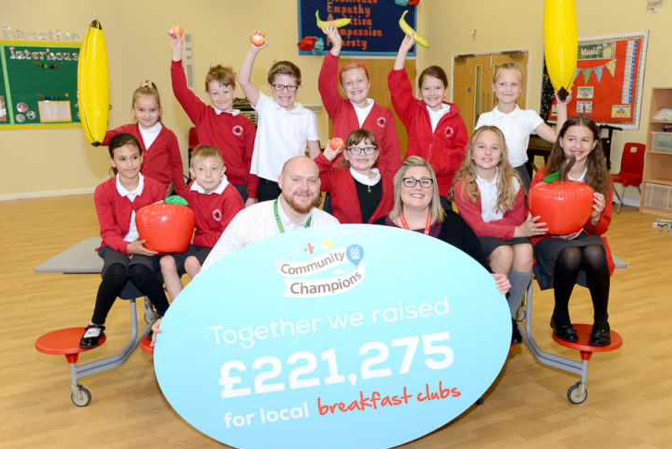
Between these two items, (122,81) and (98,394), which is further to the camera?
(122,81)

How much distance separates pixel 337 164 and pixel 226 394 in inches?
57.0

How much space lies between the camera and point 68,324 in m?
3.60

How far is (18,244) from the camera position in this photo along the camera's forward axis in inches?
221

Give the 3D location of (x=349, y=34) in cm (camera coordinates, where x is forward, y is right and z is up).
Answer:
(976, 22, 314)

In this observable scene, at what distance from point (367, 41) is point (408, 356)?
28.4ft

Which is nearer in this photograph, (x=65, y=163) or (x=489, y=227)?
(x=489, y=227)

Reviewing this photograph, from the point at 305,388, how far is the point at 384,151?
5.72ft

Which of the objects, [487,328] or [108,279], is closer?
[487,328]

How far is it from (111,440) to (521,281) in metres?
1.88

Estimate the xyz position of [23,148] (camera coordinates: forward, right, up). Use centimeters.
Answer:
(817, -432, 105)

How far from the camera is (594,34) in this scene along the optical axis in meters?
7.42

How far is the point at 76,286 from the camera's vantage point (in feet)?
14.3

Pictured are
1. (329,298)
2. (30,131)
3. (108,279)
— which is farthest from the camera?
(30,131)

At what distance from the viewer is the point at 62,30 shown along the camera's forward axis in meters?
8.05

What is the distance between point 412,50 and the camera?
10.5m

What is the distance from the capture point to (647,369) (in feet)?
9.43

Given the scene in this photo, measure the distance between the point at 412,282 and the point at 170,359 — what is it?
87 cm

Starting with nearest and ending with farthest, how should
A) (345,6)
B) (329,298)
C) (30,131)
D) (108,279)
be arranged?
1. (329,298)
2. (108,279)
3. (30,131)
4. (345,6)

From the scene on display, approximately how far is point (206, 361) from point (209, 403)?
6.2 inches

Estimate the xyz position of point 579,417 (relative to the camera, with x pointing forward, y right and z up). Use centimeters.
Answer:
(245, 103, -82)

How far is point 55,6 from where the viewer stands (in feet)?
26.2

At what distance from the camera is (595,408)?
2522mm
